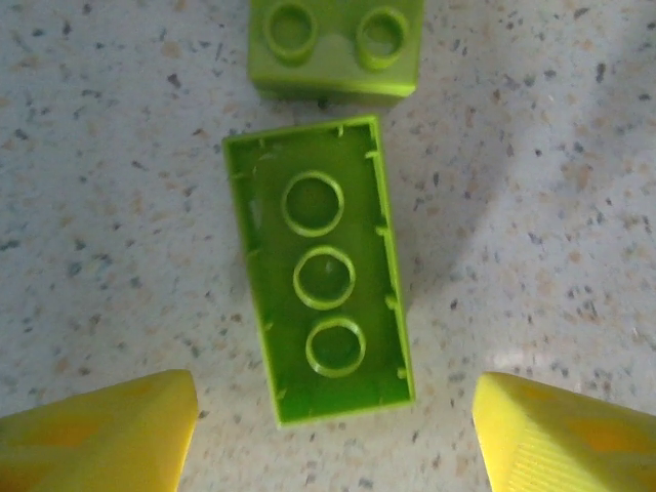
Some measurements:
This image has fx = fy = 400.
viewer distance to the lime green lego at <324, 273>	8.7 cm
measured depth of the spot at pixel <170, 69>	8.9 cm
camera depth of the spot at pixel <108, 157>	9.1 cm
